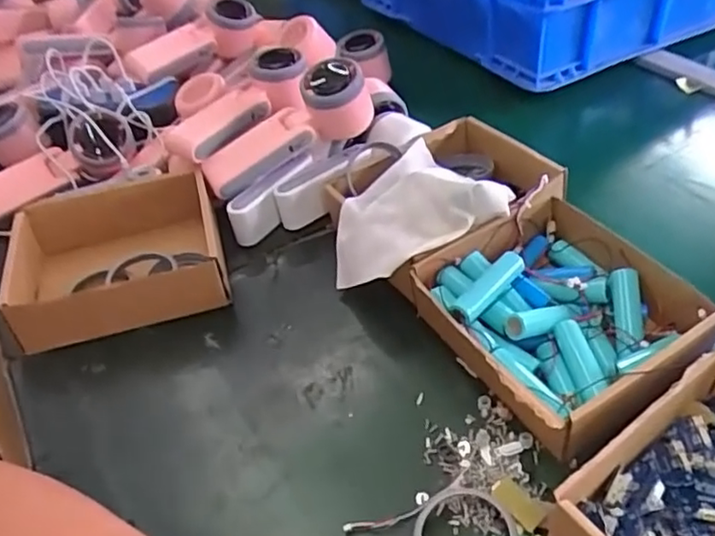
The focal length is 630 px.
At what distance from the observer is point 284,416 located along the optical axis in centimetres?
43.9

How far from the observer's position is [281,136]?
1.891 ft

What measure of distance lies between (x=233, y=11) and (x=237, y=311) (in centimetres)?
40.9

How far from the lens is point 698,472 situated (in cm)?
35.6

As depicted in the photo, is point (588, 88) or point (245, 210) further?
point (588, 88)

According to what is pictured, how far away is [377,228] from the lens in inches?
19.41

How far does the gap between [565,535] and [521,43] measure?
0.555 meters

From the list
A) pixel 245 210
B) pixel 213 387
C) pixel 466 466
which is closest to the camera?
pixel 466 466

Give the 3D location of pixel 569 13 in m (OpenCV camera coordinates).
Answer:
(0.225, -0.271, 0.662)

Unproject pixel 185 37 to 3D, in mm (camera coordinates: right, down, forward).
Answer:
(-191, -257, 715)

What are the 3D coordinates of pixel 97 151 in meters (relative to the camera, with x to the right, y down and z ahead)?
(-0.244, -0.110, 0.609)

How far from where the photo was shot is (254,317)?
1.709 ft

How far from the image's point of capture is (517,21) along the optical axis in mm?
693

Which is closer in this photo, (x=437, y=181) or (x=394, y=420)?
(x=394, y=420)

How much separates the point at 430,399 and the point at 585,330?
0.119 meters

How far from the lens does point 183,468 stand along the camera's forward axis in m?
0.417

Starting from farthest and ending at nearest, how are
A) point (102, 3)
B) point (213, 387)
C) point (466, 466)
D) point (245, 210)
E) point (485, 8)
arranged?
point (102, 3), point (485, 8), point (245, 210), point (213, 387), point (466, 466)

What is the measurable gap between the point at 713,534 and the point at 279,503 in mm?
248

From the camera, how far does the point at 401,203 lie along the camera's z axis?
50.9cm

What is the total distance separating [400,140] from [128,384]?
0.309 meters

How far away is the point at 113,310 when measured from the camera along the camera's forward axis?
1.582 ft

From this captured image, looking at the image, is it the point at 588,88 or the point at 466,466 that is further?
the point at 588,88

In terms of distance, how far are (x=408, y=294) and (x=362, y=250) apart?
0.180ft
